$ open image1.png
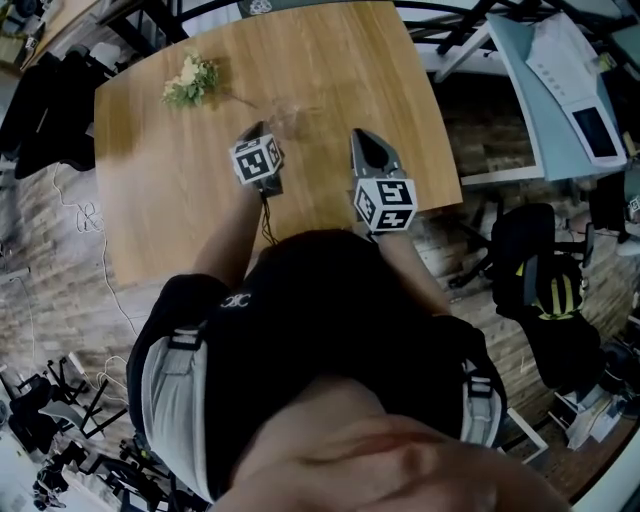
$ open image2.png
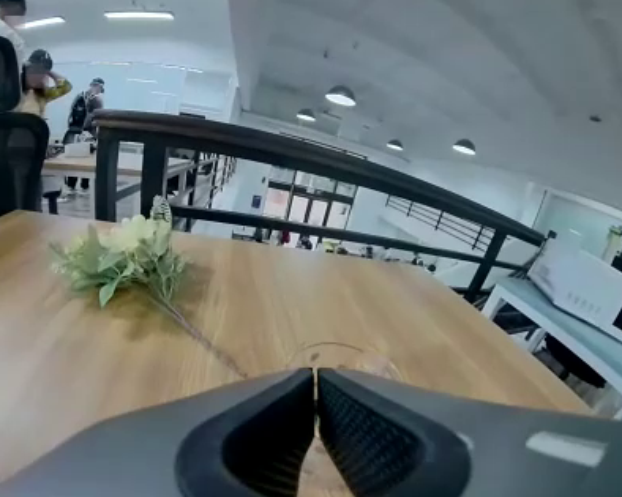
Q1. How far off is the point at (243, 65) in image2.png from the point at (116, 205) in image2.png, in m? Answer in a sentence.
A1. The distance is about 3.52 m.

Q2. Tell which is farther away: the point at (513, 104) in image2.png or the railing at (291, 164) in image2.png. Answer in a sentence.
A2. That would be the point at (513, 104) in image2.png.

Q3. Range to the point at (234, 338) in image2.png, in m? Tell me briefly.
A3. Looks like 0.27 m.

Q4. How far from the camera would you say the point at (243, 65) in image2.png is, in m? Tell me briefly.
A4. Approximately 2.97 m.

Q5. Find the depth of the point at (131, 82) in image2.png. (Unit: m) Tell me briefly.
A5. Maybe 3.50 m.

